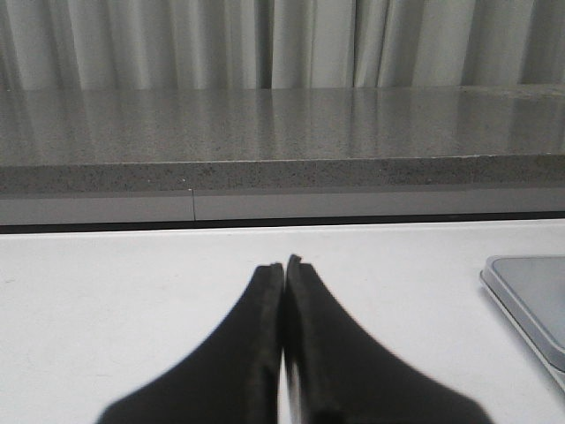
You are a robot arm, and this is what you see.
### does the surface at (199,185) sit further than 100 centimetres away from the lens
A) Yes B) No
B)

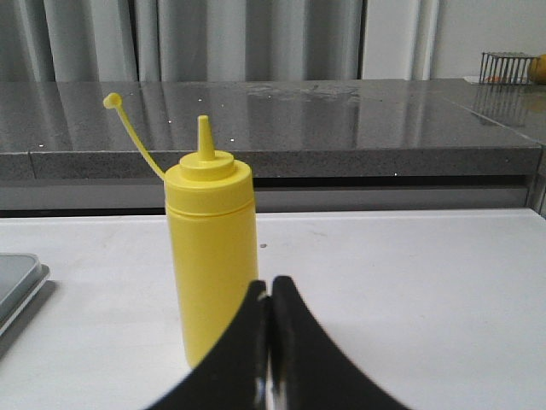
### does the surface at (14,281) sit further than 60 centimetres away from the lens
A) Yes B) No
B)

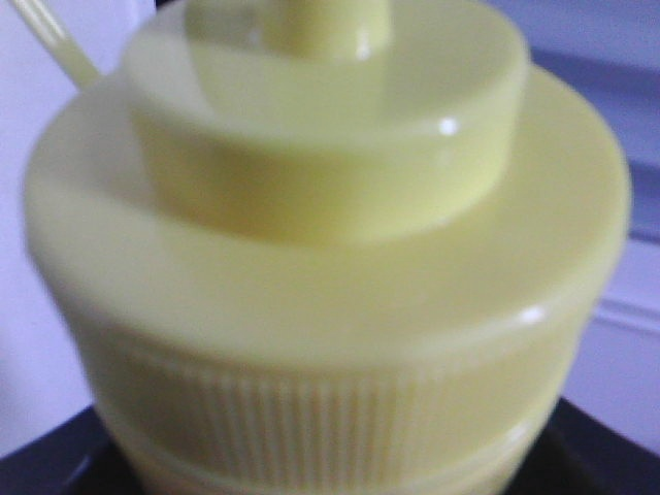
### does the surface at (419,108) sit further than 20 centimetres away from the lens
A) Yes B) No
B)

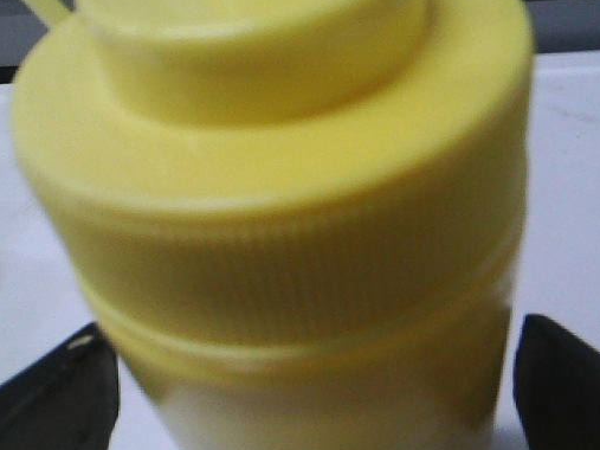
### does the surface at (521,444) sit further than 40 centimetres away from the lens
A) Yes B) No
B)

